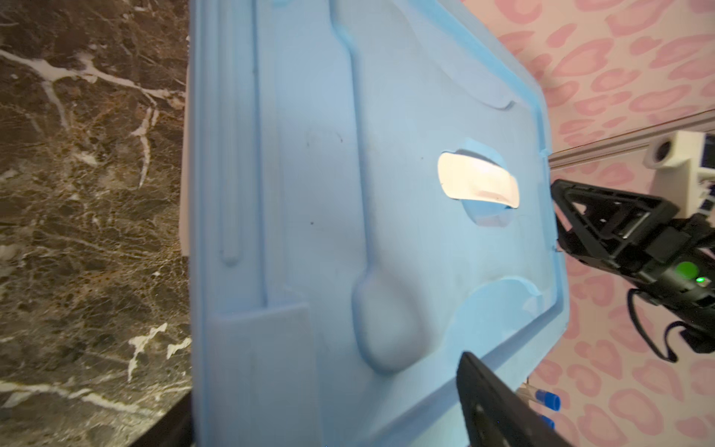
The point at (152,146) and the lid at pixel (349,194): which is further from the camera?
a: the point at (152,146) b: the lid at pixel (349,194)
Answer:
a: the point at (152,146)
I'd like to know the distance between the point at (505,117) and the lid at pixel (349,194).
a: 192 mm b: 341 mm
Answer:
a: 192 mm
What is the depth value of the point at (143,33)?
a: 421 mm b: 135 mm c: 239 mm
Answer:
c: 239 mm
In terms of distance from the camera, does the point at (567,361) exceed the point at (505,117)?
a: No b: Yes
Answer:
b: Yes
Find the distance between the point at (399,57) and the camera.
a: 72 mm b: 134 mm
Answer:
b: 134 mm
